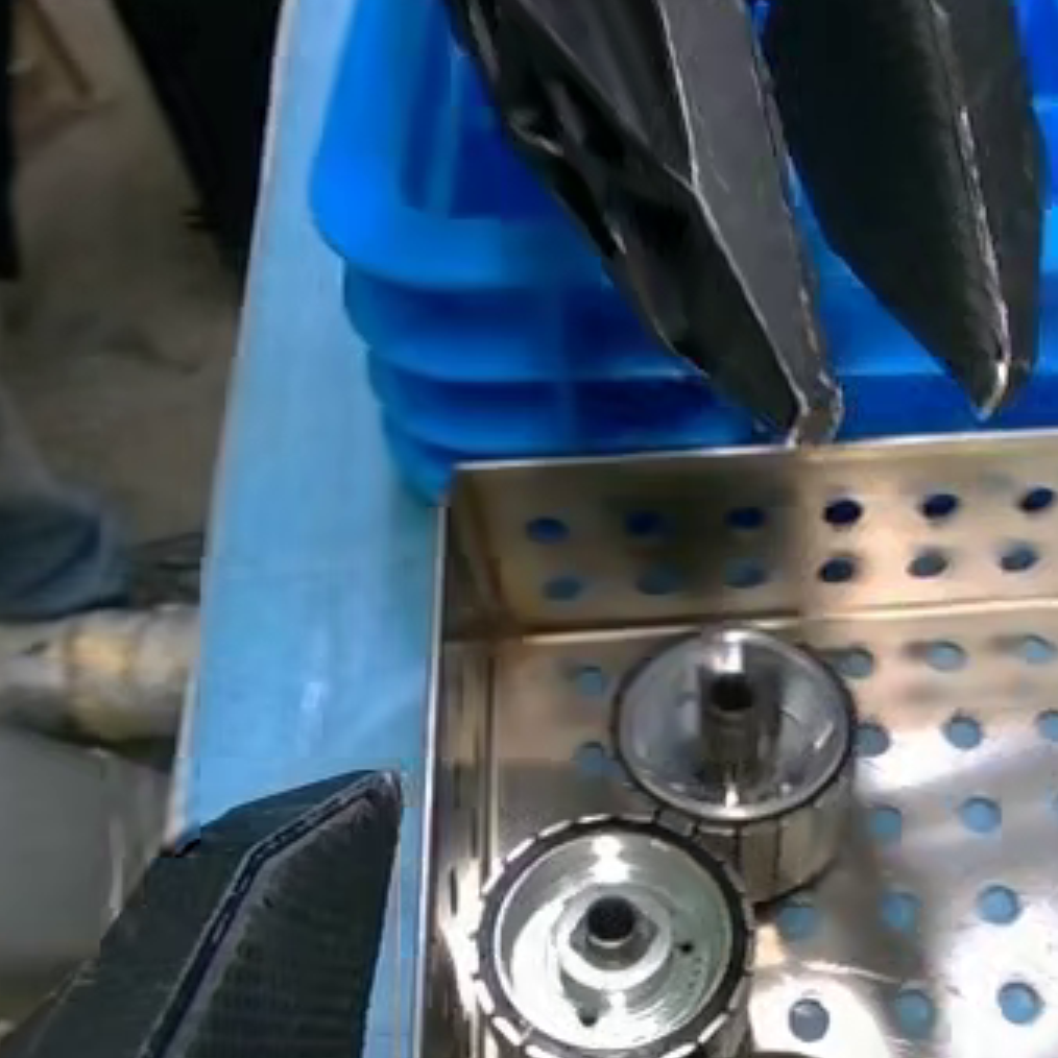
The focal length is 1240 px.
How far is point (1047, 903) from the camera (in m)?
0.175
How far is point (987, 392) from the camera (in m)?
0.107
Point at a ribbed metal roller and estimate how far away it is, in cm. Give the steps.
Pixel: (734, 730)
Opposite edges: (648, 659), (844, 829)
Size in pixels = sqrt((844 - 648)^2 + (829 - 659)^2) = 259 px
Physical size ≈ 3.7 cm
Depth = focal length * physical size / size in pixels = 1240 * 3.7 / 259 = 17.7 cm
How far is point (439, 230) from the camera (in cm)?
16.5
